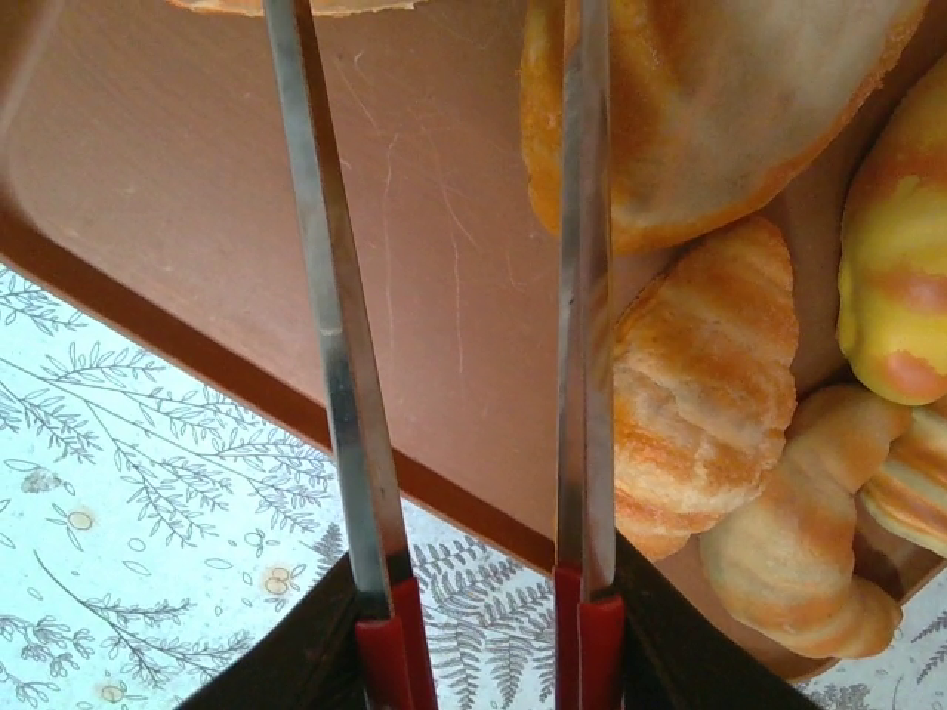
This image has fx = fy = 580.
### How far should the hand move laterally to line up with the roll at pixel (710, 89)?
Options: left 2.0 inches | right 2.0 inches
right 2.0 inches

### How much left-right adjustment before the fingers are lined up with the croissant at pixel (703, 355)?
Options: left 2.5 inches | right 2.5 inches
right 2.5 inches

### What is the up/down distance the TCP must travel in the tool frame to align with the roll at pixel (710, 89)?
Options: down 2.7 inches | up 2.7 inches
up 2.7 inches

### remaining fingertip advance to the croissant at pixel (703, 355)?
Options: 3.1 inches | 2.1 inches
3.1 inches

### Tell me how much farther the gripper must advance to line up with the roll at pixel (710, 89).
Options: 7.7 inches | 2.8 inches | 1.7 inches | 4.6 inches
2.8 inches

